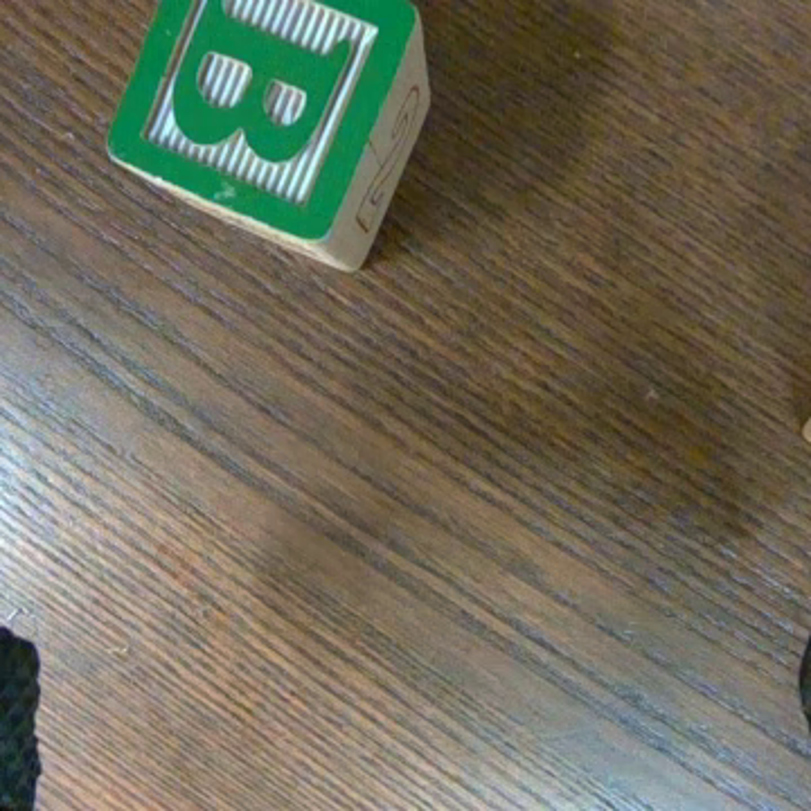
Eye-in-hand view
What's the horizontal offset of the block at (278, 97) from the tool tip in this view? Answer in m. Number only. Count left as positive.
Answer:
0.013
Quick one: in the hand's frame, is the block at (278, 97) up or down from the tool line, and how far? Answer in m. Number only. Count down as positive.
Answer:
-0.067
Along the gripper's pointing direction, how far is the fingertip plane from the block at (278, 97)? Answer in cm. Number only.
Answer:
2.3
